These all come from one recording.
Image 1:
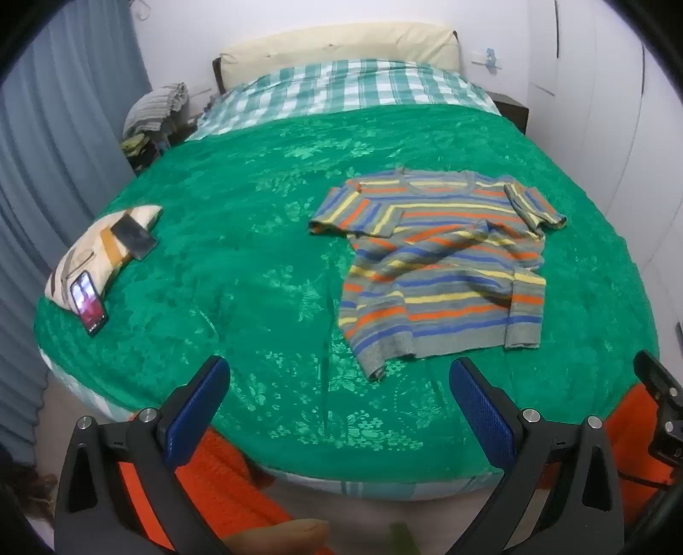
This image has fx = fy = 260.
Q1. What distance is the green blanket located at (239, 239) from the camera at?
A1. 48.9 cm

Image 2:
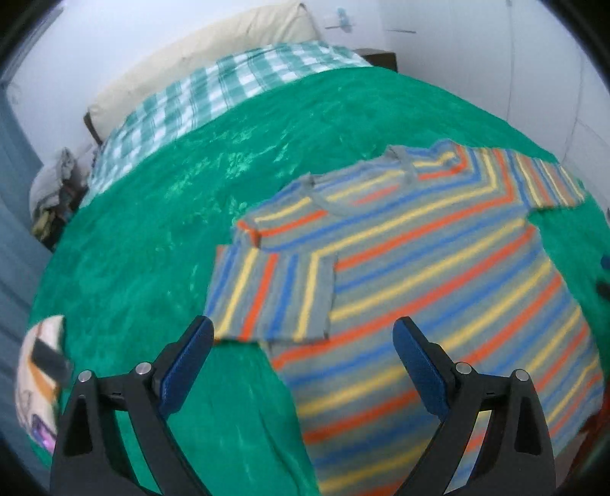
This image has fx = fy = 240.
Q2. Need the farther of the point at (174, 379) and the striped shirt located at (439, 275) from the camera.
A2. the striped shirt located at (439, 275)

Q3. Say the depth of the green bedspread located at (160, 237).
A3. 39.2 cm

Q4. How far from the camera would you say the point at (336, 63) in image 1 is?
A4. 122.5 cm

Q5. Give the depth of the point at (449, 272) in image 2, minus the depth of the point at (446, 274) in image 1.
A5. -14.7 cm

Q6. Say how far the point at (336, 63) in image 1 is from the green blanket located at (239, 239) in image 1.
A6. 149.9 cm

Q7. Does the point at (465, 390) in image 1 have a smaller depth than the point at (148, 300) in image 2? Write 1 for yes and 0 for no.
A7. 1

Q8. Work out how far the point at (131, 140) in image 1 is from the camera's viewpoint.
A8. 141.4 cm

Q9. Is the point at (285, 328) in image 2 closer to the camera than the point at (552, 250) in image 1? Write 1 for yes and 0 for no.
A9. 1

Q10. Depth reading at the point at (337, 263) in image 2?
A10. 26.7 cm

